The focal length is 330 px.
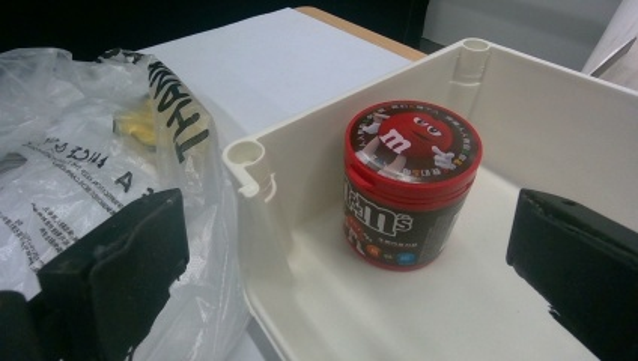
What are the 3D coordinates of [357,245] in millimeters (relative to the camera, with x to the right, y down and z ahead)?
(23, 38, 190)

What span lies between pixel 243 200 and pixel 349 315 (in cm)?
8.9

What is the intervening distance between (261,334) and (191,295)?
0.043m

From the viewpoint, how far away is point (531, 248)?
0.080 m

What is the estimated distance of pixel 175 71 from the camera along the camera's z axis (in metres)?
0.369

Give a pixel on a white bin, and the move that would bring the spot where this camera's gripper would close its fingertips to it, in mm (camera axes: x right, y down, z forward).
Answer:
[249,154], offset (-40, -18, 37)

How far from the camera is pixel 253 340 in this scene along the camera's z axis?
0.165 m

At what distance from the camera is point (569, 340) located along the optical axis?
16.0cm

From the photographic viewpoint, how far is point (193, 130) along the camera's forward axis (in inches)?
8.24

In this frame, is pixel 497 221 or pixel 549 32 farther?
pixel 549 32

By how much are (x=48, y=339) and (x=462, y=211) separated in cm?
21.7

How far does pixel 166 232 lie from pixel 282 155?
99 mm

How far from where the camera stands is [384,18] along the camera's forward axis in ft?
3.941

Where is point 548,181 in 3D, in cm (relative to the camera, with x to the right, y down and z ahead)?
(15.2, 0.1, 21.4)

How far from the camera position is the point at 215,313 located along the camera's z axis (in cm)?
14.0

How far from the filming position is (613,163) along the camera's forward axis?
0.600 ft

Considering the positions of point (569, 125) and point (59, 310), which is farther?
point (569, 125)

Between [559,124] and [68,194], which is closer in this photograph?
[559,124]
